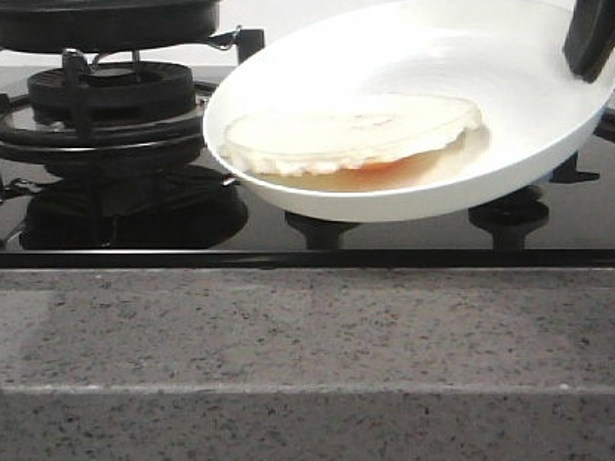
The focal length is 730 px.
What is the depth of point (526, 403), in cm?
23.2
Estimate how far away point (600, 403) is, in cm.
23.1
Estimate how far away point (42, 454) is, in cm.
24.2
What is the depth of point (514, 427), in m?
0.23
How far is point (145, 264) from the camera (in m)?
0.31
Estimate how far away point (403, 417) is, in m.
0.23
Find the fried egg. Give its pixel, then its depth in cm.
(409, 137), 26.7 cm
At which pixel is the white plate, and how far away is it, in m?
(415, 105), 0.551 m
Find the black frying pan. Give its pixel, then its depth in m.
(67, 20), 0.430 m
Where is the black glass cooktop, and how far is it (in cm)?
(608, 215), 48.8 cm
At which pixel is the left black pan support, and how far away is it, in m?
(17, 140), 0.457 m
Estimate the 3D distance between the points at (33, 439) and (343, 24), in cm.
26.0
